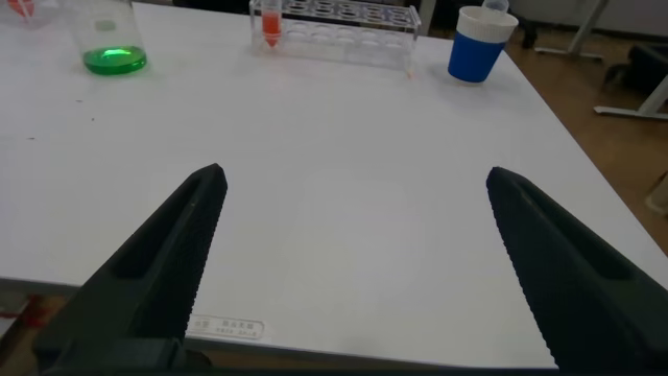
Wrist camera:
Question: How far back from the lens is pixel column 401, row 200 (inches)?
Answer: About 12.3 in.

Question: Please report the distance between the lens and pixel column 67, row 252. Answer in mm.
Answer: About 242 mm.

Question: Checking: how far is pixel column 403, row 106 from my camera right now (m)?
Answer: About 0.436 m.

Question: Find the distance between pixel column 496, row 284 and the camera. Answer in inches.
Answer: About 10.1 in.

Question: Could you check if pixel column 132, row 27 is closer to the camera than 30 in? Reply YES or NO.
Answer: YES.

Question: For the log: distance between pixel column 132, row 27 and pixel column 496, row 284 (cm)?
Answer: About 48.9 cm.

